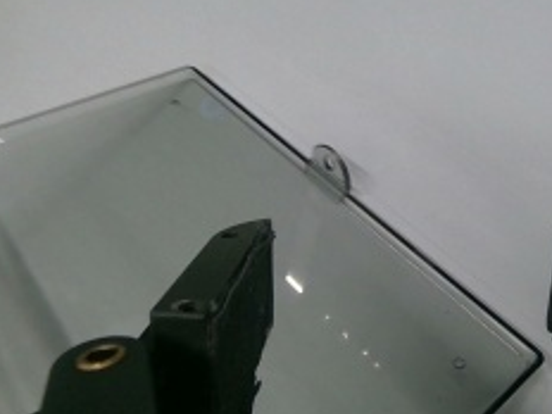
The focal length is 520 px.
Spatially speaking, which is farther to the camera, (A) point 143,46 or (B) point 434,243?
(A) point 143,46

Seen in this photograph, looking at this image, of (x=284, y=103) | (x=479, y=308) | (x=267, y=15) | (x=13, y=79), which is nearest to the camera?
(x=479, y=308)

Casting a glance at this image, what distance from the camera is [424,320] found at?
5.73 inches

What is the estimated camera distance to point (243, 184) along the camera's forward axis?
194 mm

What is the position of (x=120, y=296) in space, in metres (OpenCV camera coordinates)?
(-0.051, 0.030, 0.182)

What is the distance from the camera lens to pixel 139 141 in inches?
8.75

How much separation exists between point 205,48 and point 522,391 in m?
0.195

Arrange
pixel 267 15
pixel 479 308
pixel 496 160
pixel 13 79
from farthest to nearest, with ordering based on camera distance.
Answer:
pixel 13 79 → pixel 267 15 → pixel 496 160 → pixel 479 308

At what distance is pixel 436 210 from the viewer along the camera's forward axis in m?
0.164

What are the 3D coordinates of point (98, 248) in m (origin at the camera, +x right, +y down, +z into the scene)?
(-0.062, 0.015, 0.197)

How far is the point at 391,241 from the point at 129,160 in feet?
0.370

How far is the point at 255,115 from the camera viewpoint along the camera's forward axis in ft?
0.698

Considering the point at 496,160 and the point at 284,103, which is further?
the point at 284,103

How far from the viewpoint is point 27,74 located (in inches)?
10.72

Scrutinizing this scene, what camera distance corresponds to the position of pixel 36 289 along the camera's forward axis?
194 millimetres

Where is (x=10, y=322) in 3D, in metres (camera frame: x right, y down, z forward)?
(-0.088, 0.039, 0.189)

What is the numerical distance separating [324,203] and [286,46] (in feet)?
0.289

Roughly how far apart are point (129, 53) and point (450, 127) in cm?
15.8

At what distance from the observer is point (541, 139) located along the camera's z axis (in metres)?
0.167

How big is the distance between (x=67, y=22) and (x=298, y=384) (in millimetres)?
233

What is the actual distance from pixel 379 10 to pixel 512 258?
134mm

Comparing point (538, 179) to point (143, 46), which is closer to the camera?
point (538, 179)

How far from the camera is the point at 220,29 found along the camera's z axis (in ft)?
0.824
